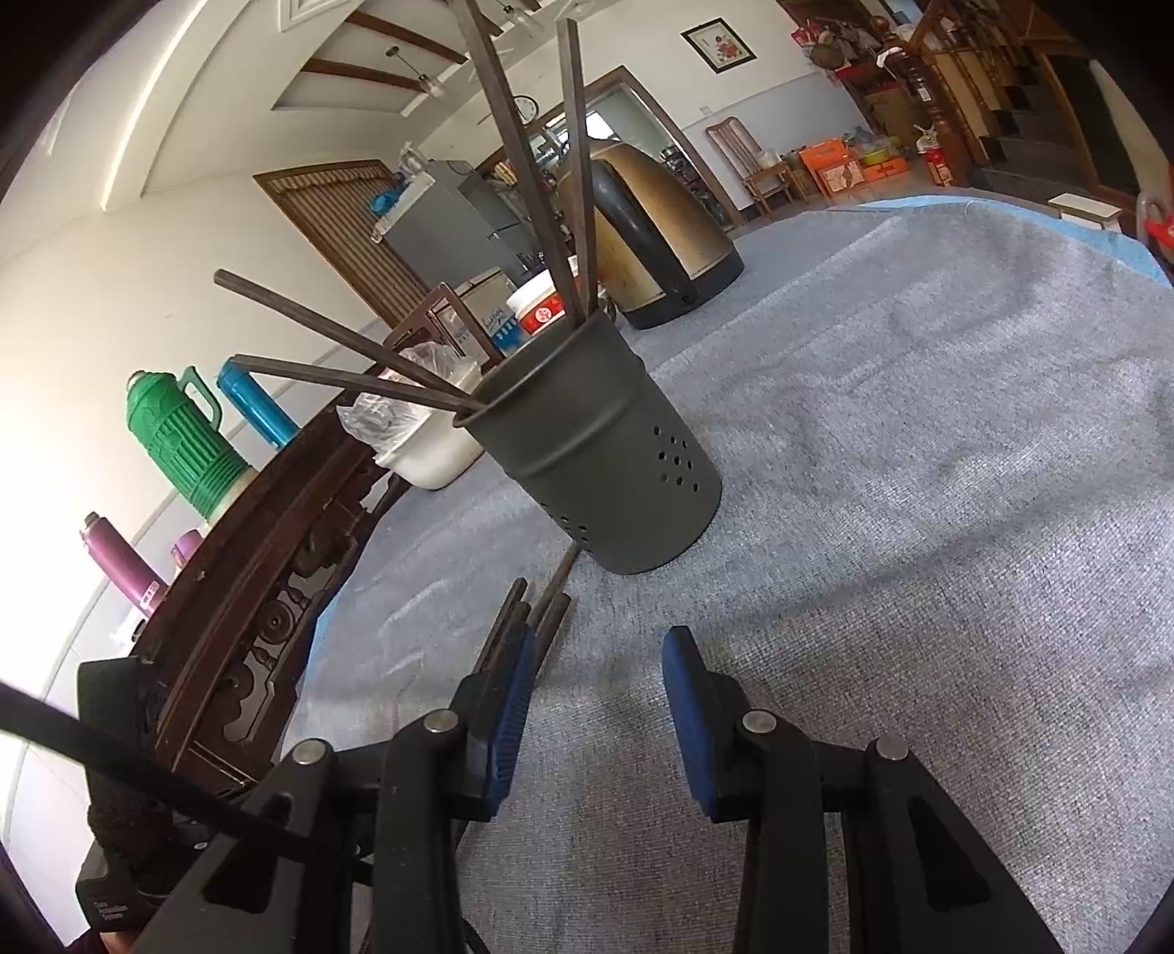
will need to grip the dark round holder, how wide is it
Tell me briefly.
Maybe 2.6 inches.
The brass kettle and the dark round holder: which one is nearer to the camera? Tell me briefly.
Pretty sure it's the dark round holder.
